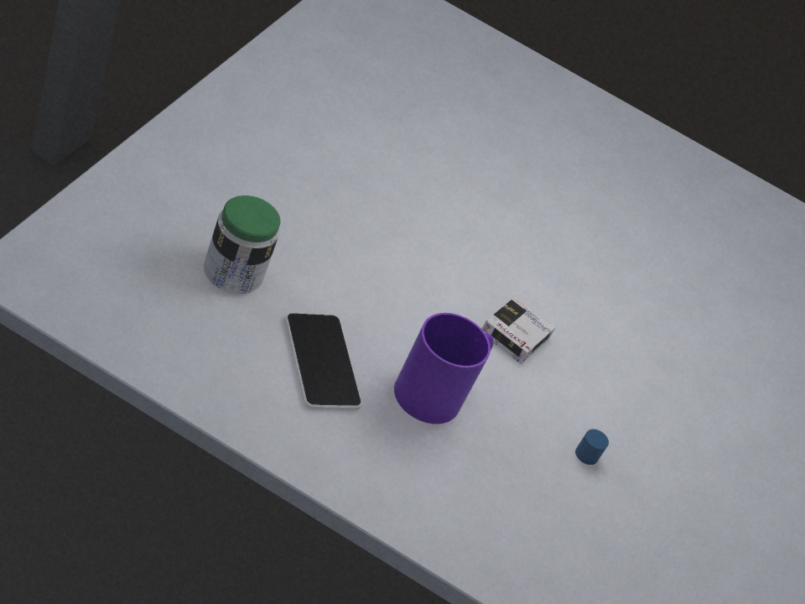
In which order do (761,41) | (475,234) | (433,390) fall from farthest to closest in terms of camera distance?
(761,41), (475,234), (433,390)

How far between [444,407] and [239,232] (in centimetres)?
33.5

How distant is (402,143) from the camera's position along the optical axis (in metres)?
2.15

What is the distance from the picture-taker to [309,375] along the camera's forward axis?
1.74 metres

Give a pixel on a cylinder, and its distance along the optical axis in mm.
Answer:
(592,446), 1777 mm

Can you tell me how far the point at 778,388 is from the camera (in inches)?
79.83

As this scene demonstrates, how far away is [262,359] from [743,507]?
661 millimetres

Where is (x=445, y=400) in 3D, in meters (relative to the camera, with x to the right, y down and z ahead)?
(0.054, 0.122, 1.731)

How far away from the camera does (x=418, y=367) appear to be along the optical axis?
1.72 m

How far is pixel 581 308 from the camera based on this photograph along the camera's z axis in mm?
2012

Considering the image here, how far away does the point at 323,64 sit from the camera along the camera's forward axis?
2228 mm

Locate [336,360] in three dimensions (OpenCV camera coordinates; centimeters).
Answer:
(-8.4, 7.4, 177.4)

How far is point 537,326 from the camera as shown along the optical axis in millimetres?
1915

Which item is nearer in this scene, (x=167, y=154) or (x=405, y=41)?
(x=167, y=154)

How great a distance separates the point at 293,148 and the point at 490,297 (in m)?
0.37

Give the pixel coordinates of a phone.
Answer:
(323, 361)

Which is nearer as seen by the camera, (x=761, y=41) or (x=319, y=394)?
(x=319, y=394)

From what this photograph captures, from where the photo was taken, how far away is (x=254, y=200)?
5.836 feet

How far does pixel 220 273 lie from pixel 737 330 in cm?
80.2
